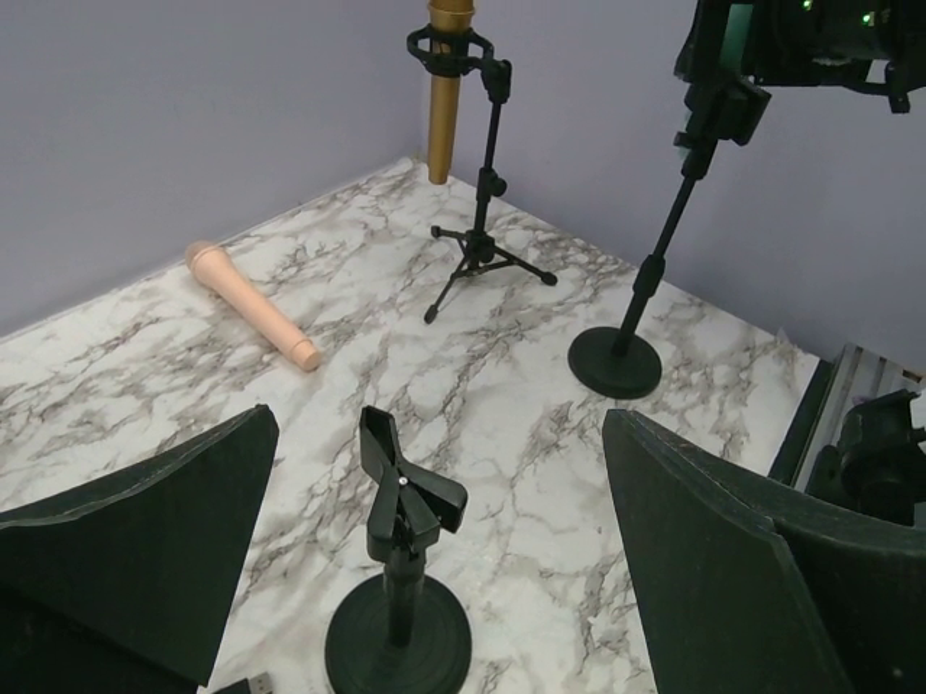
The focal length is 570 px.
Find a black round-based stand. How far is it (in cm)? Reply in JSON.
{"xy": [628, 376], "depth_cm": 64.6}
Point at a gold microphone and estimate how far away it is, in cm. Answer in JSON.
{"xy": [444, 93], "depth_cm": 63.8}
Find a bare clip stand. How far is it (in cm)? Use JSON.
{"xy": [400, 636], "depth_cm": 39.9}
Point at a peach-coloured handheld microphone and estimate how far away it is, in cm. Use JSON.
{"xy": [210, 263], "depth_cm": 66.2}
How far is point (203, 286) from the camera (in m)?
0.692
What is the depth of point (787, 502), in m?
0.085
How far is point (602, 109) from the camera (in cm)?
78.2
